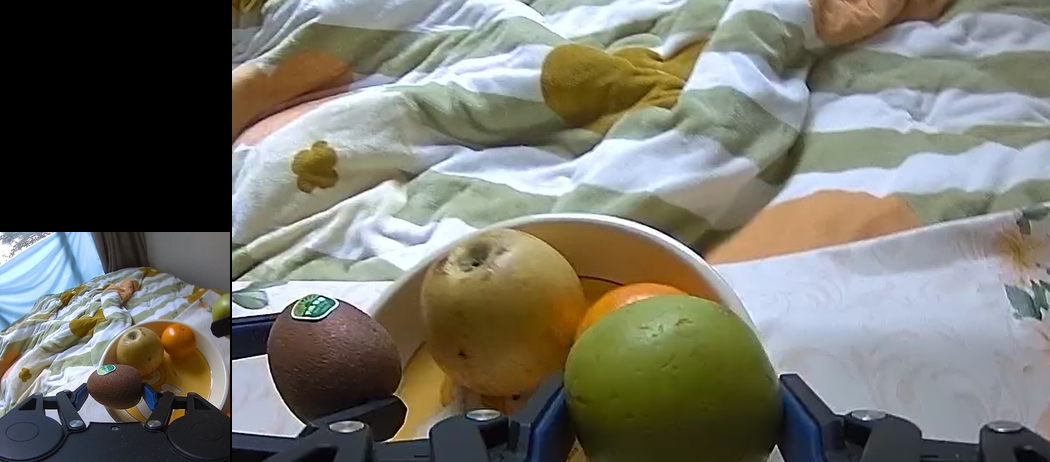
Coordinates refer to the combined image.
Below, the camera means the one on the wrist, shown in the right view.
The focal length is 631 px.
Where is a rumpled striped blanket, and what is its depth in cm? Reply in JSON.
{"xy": [662, 55], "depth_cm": 72.1}
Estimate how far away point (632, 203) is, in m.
0.51
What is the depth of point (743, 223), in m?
0.54
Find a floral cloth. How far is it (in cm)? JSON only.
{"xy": [999, 324], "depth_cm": 26.2}
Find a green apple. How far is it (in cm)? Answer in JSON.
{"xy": [672, 406], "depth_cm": 11.1}
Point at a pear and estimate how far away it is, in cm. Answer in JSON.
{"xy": [498, 309], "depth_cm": 23.8}
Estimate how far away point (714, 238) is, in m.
0.53
